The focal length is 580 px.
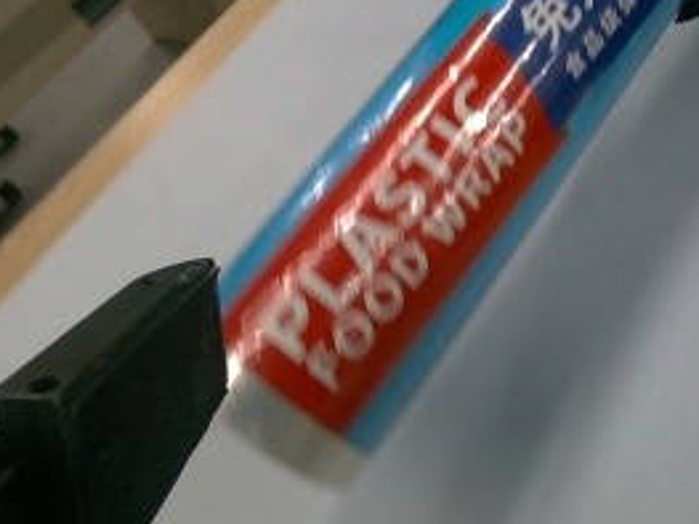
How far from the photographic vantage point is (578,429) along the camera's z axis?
19.2 cm

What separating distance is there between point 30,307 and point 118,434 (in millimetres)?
335

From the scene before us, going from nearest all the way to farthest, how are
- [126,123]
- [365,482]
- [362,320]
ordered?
[362,320]
[365,482]
[126,123]

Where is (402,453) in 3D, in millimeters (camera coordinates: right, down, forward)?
(20, 71, 216)

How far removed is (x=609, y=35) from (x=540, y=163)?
42mm

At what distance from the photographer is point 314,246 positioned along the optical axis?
14.2cm

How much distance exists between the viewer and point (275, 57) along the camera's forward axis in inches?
16.44

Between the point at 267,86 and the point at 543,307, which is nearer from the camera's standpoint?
the point at 543,307

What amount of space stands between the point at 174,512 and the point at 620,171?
0.772ft

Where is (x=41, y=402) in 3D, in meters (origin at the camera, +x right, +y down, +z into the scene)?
(-0.031, 0.014, 0.062)

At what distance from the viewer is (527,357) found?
0.214 meters

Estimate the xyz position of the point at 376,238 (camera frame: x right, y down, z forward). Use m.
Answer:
(0.007, -0.006, 0.140)

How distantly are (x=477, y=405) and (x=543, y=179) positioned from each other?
98 mm

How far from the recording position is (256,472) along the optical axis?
0.238 meters

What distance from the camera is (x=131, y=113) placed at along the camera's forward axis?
1.628 ft

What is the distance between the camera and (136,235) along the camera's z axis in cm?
36.3

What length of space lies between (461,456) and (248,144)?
0.239 m

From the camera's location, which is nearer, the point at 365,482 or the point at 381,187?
the point at 381,187

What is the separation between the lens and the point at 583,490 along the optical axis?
0.181 m

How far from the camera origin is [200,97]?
0.427 m

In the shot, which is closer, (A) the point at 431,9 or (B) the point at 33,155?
(A) the point at 431,9

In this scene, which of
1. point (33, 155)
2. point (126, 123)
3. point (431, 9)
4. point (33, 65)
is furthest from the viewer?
point (33, 155)

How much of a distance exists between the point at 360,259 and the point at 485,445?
103mm
